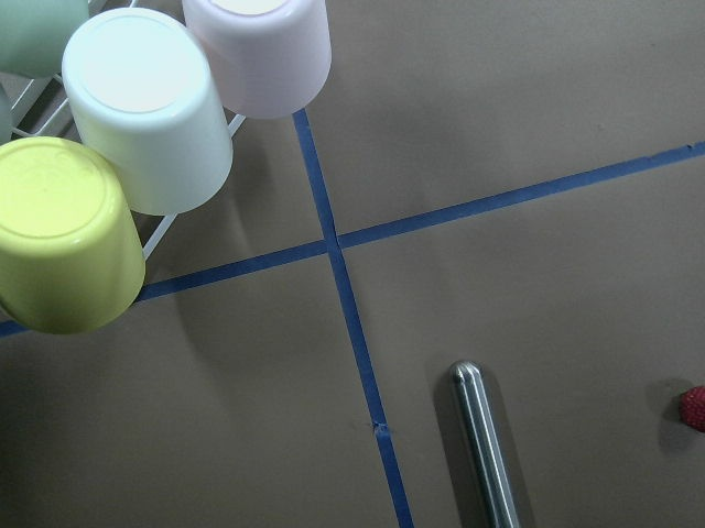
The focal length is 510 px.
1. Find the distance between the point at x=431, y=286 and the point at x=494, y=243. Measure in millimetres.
about 54 mm
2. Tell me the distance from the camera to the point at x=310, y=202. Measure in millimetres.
about 358 mm
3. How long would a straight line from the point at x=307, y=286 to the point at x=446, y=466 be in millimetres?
about 160 mm
